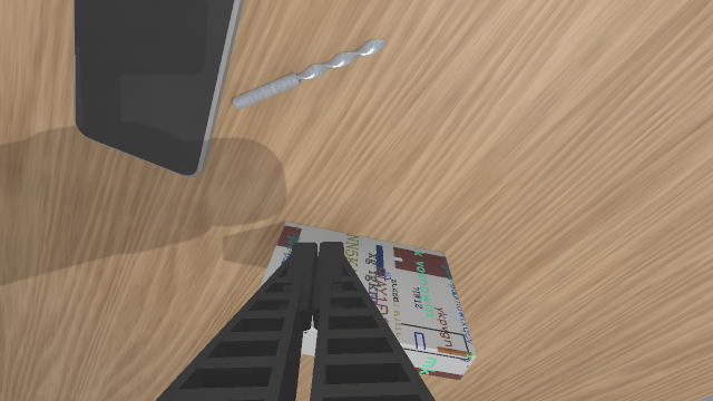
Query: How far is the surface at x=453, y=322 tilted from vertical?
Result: 0°.
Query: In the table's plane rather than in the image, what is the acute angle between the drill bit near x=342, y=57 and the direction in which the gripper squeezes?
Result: 21°.
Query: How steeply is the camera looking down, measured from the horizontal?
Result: 59°.
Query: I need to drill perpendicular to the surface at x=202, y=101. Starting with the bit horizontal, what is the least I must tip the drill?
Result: 90°.
